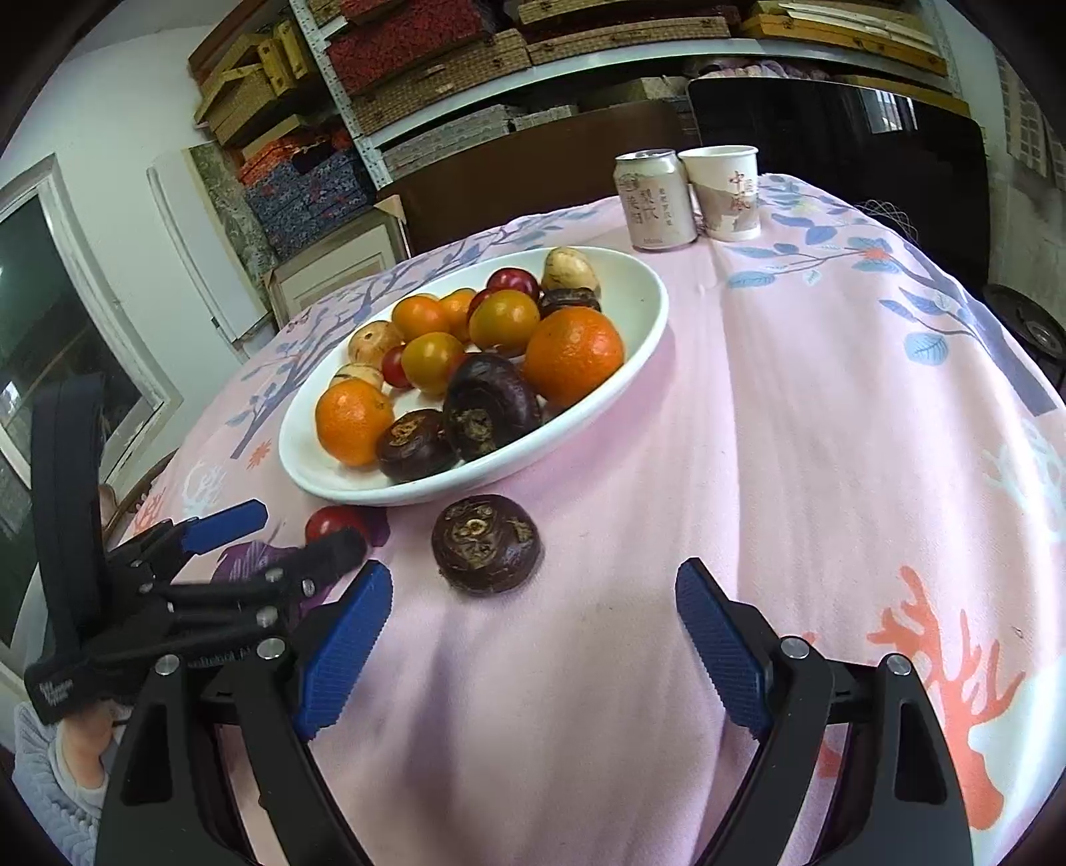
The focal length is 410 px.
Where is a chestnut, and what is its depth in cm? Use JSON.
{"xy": [486, 542], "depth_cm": 14.4}
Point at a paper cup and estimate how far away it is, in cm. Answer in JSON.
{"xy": [723, 176], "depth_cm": 25.4}
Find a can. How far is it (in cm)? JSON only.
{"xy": [649, 178], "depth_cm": 27.5}
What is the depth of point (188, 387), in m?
1.01
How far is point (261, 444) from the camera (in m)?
0.32
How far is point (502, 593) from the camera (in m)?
0.15
